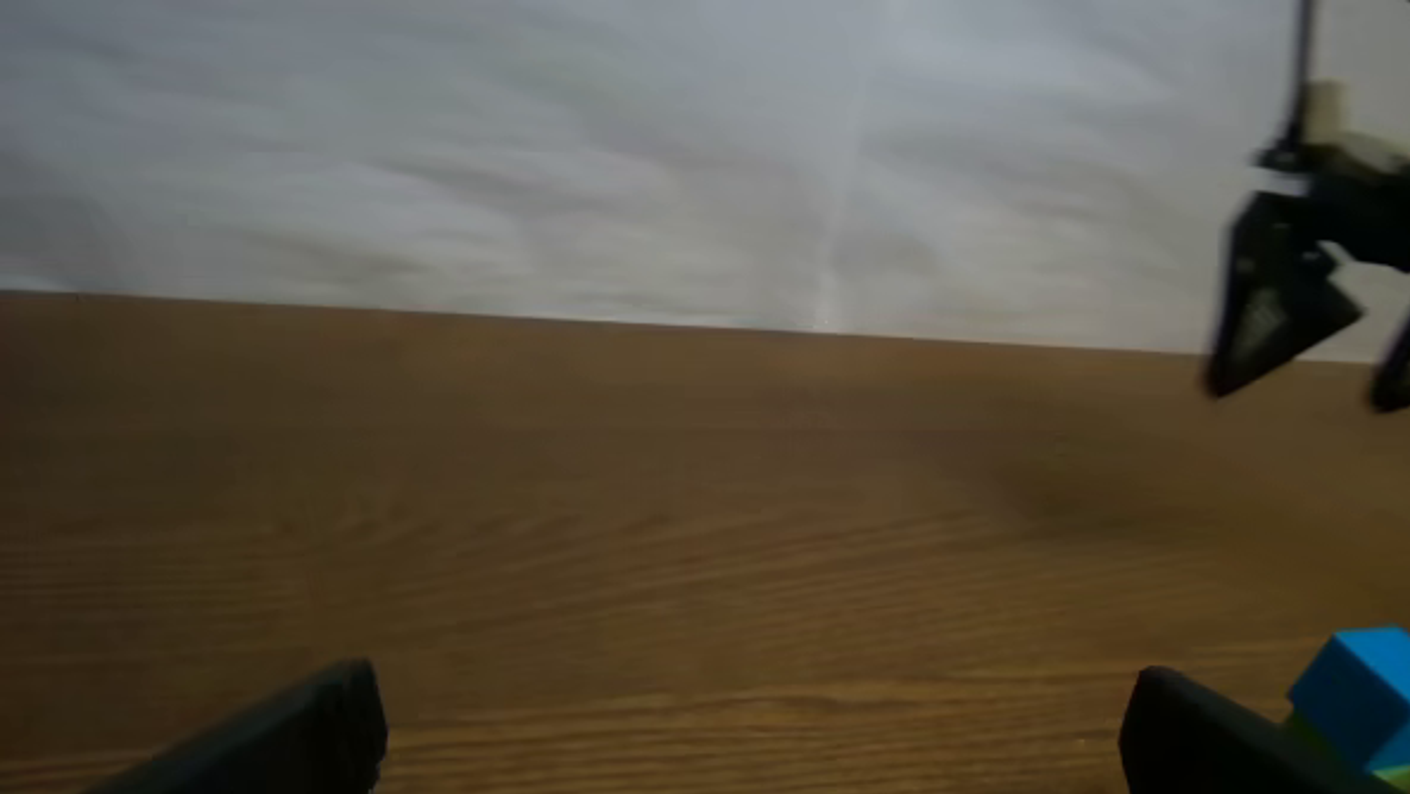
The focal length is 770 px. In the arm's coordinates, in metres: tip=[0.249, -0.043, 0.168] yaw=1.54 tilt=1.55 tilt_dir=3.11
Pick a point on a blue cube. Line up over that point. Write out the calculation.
Blue cube: at (1385, 697)
Going straight down, the gripper lands: below the image
Offset right in the image ≈ 0.196 m
Offset up in the image ≈ 0.105 m
Image right, in the arm's axes = (cos(yaw), sin(yaw)) = (cos(1.54), sin(1.54)) = (0.031, 1.000)
Image up, in the arm's axes = (-sin(yaw), cos(yaw)) = (-1.000, 0.031)
Move = offset right × image right + offset up × image up = 0.196 × (0.031, 1.000) + 0.105 × (-1.000, 0.031) = (-0.099, 0.199) m
New position = tip + move = (0.249, -0.043) + (-0.099, 0.199) = (0.150, 0.156) m
Length of the move = √((-0.099)² + 0.199²) = 0.222 m
Lined up before the move (within 0.02 m)? 0.222 ≥ 0.02, so no
